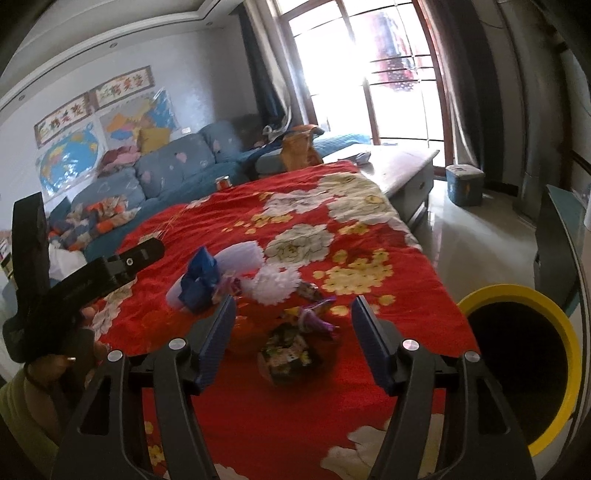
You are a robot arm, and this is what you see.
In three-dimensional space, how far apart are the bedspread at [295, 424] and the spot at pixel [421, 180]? 51.3 inches
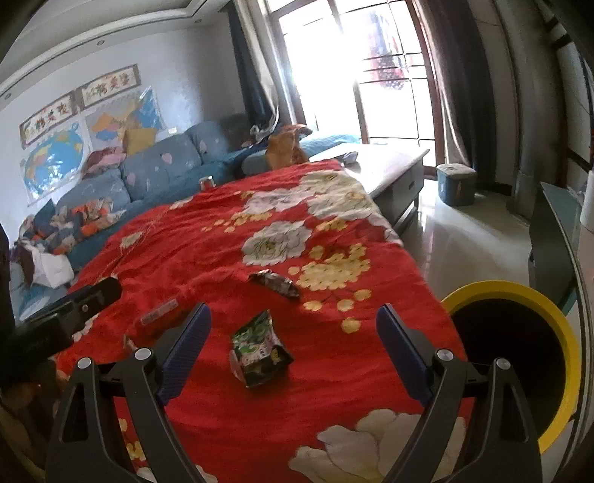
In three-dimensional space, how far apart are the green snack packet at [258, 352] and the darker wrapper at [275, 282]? 3.6 inches
